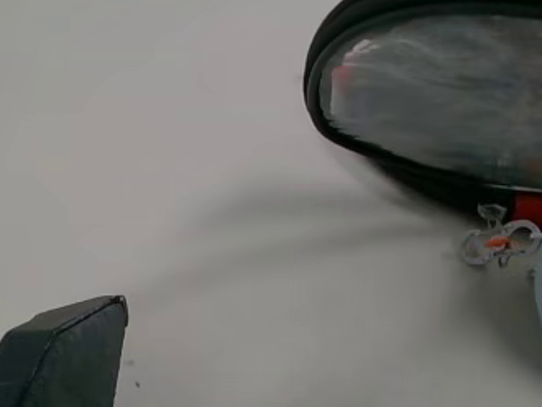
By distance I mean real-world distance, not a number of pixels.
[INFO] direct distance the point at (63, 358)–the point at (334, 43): 11.4 cm
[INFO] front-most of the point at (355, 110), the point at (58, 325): the point at (58, 325)
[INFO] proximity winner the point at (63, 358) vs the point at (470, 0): the point at (63, 358)
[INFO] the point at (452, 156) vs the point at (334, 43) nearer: the point at (334, 43)
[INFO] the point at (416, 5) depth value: 14.0 cm
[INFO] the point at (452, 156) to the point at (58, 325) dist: 16.3 cm
